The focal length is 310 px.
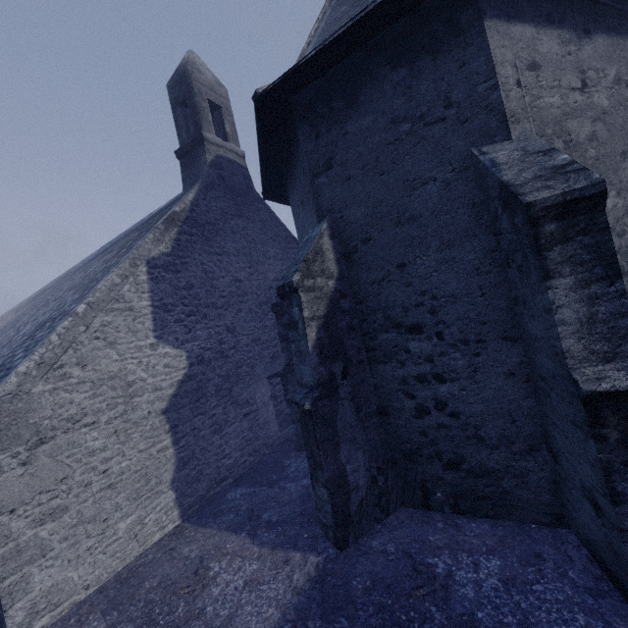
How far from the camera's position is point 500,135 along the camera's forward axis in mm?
4051

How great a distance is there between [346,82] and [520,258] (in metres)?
3.87

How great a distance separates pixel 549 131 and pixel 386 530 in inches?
242

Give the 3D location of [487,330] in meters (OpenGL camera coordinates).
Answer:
(2.40, -0.22, -4.36)

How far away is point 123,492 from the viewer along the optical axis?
5.63m

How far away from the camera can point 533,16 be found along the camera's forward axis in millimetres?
4301

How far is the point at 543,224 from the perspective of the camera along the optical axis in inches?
125

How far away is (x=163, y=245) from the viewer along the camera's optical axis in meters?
7.44

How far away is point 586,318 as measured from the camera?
308 centimetres

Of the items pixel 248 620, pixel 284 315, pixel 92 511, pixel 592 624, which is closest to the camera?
pixel 592 624

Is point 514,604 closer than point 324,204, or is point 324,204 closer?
point 514,604

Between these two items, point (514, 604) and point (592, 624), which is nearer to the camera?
point (592, 624)

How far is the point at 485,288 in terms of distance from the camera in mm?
4324

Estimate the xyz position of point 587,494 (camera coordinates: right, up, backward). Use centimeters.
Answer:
(295, -195, -339)

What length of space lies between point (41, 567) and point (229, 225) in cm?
828

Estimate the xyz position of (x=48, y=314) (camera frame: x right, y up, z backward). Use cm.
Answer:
(-766, -1, -906)

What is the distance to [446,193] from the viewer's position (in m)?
4.45

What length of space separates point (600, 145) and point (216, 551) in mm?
8584

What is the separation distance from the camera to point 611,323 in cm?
302

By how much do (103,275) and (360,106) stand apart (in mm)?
7481

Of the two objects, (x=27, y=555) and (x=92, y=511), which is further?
(x=92, y=511)

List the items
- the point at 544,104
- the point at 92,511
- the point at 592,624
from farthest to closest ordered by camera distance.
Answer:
the point at 92,511 → the point at 544,104 → the point at 592,624

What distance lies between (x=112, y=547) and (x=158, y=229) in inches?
251
